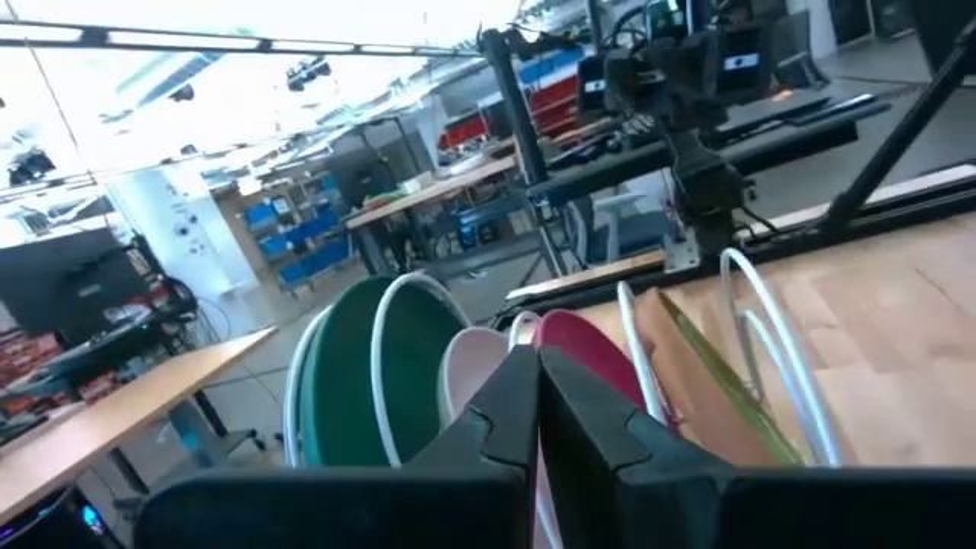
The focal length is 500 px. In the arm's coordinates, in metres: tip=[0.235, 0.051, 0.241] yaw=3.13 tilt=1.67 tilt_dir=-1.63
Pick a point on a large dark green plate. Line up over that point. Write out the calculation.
Large dark green plate: pixel (412, 322)
Spot straight below the gripper: below the image
Offset right in the image ≈ -0.084 m
Offset up in the image ≈ 0.221 m
Image right, in the arm's axes = (cos(yaw), sin(yaw)) = (cos(3.13), sin(3.13)) = (-1.000, 0.012)
Image up, in the arm's axes = (-sin(yaw), cos(yaw)) = (-0.012, -1.000)
Move = offset right * image right + offset up * image up = -0.084 * (-1.000, 0.012) + 0.221 * (-0.012, -1.000) = (0.081, -0.222) m
New position = tip + move = (0.235, 0.051) + (0.081, -0.222) = (0.316, -0.171) m
Length of the move = sqrt(0.081^2 + (-0.222)^2) = 0.236 m
Lined up already (within 0.02 m)? 0.236 >= 0.02, so no
